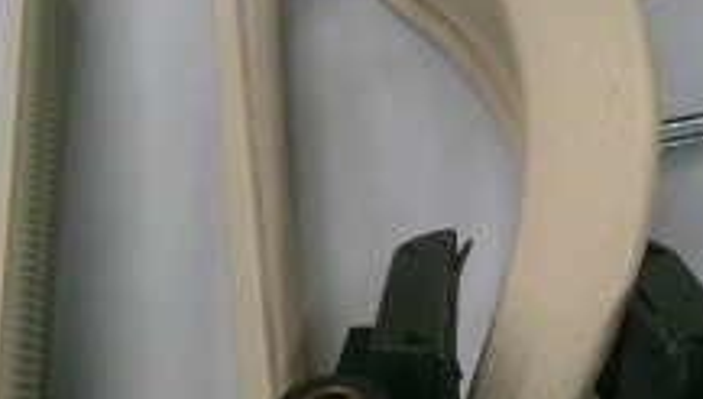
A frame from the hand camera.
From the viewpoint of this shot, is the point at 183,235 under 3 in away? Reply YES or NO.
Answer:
NO
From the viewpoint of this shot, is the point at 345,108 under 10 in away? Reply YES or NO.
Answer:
YES
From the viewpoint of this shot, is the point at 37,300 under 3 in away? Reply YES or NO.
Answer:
NO
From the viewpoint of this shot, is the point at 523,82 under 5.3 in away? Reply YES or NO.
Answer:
YES
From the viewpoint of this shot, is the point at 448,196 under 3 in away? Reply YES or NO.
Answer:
NO
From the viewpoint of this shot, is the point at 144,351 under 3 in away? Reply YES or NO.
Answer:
NO
